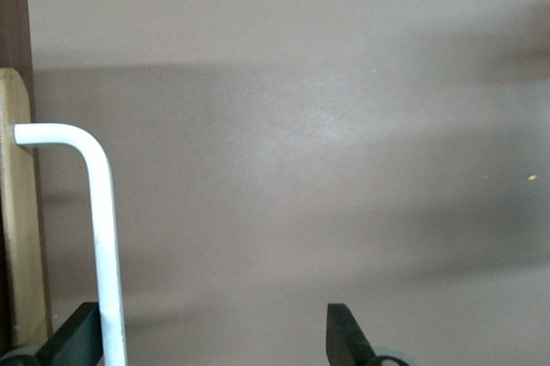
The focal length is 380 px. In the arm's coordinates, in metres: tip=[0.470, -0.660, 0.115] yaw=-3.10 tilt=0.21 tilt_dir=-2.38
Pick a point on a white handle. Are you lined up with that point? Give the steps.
White handle: at (32, 133)
Where the gripper would land: (202, 276)
Gap right in the image ≈ -0.068 m
Gap up in the image ≈ 0.081 m
Image right, in the arm's axes = (cos(yaw), sin(yaw)) = (cos(-3.10), sin(-3.10)) = (-0.999, -0.042)
Image up, in the arm's axes = (-sin(yaw), cos(yaw)) = (0.042, -0.999)
Move = gap right · image right + gap up · image up = -0.068 · (-0.999, -0.042) + 0.081 · (0.042, -0.999) = (0.071, -0.078) m
Target = tip + move = (0.470, -0.660) + (0.071, -0.078) = (0.541, -0.738) m
Distance to move = √(0.071² + (-0.078)²) = 0.105 m
Lined up (within 0.02 m)? 0.105 ≥ 0.02, so no
